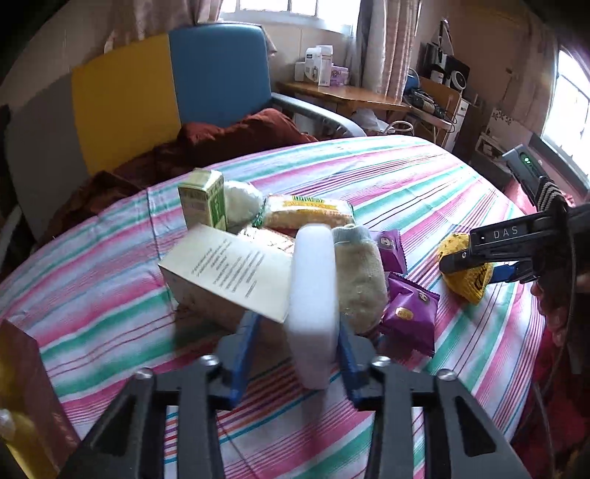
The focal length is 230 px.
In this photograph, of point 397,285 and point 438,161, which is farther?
point 438,161

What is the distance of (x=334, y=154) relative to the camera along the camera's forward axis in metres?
0.382

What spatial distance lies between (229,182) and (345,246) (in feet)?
0.523

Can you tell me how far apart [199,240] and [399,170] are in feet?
1.235

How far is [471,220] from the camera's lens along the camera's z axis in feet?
0.983

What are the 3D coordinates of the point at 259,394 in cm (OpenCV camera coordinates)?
(-2.4, 9.6, 13.6)

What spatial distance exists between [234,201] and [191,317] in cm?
12.7

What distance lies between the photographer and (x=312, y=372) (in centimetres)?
10.3

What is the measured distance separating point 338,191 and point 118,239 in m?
0.299

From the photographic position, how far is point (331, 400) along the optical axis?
0.136 meters

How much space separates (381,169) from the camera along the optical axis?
0.364 meters

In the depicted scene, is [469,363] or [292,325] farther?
[469,363]

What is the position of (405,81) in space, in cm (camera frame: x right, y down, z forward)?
(78.0, -122.3, 107.0)

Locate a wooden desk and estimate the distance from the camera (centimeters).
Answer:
(343, 96), 74.4 centimeters

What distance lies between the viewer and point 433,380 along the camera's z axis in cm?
6.4

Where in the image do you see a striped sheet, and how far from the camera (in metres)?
(387, 177), 0.349 metres

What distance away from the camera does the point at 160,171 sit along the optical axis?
503 millimetres

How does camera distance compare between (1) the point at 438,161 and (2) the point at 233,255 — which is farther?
(1) the point at 438,161

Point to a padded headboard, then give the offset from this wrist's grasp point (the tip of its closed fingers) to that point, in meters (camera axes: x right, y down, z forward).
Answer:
(148, 96), offset (-0.486, -0.575, 0.361)

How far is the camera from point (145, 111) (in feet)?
1.694

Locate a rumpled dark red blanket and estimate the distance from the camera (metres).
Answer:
[221, 140], 0.425 metres
